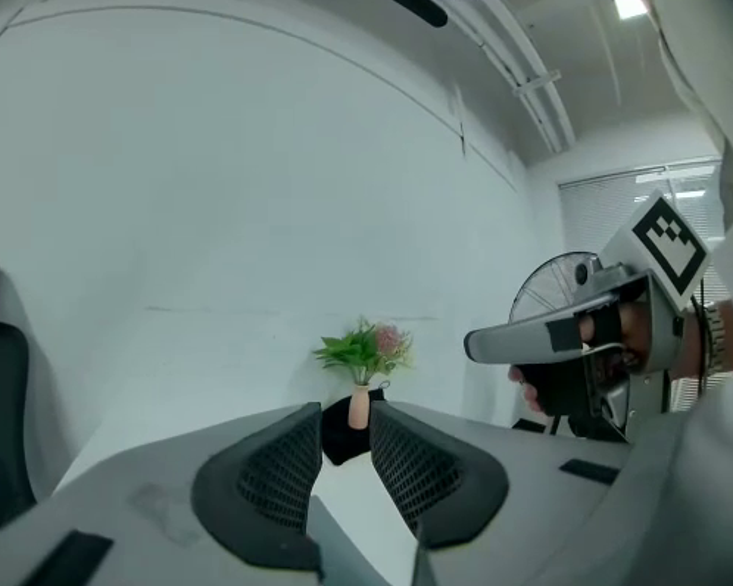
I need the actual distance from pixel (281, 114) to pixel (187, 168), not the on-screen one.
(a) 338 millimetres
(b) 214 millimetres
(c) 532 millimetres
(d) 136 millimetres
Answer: (a)
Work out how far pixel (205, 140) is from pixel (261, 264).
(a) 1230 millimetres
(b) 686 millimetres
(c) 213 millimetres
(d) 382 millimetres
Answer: (d)
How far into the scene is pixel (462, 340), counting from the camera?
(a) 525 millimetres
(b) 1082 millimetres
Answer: (b)
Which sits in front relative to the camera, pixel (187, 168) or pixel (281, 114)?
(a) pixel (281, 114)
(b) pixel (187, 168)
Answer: (b)
